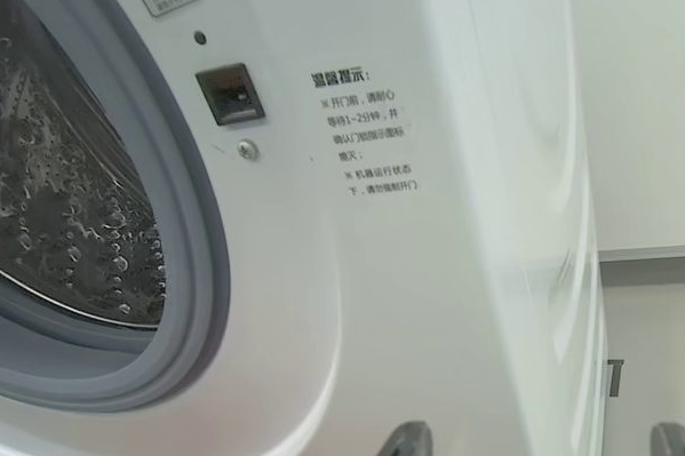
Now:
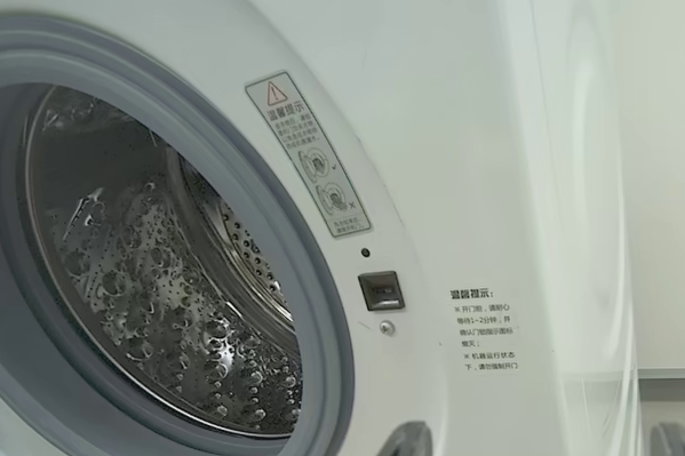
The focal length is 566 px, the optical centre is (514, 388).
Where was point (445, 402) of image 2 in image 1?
[334, 251]
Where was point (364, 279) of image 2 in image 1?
[204, 78]
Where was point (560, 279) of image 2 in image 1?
[466, 59]
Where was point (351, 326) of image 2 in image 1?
[204, 153]
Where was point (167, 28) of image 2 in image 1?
out of view
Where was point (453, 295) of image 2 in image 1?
[316, 81]
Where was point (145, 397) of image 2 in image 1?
[9, 288]
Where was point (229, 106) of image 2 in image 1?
out of view
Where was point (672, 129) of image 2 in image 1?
out of view
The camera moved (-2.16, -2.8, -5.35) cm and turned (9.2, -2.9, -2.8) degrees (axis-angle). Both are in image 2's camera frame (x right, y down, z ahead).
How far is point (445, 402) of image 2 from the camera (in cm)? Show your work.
Match in image 1: (334, 251)
Lens distortion: small
With the camera's turn undone = (334, 251) rotated by (-9.2, 2.9, 2.8) degrees = (374, 338)
Disparity in x = 374 - 445 = -71 px
Pixels from centre = 374 - 514 = -140 px
Depth = (focal length * move right - pixels from centre * move ahead) / disparity = (566 * (-2.16) - (-140) * (-5.35)) / (-71) = (-1222.56 - 749) / (-71) = -1971.56 / (-71) = 27.8 cm
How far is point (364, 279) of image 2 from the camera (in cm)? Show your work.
Match in image 1: (204, 78)
Lens distortion: too large to triangulate
Depth ~ 26.4 cm
